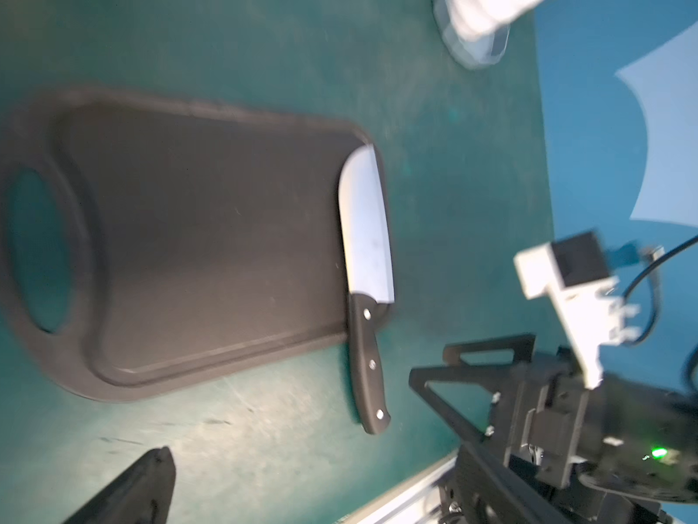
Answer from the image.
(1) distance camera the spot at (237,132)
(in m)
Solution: 0.240
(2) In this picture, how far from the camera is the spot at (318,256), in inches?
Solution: 10.9
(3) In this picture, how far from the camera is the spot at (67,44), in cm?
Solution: 18.0
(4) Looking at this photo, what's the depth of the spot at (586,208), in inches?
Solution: 22.4
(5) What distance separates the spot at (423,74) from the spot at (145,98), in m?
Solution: 0.304
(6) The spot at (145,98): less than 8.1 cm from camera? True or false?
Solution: false
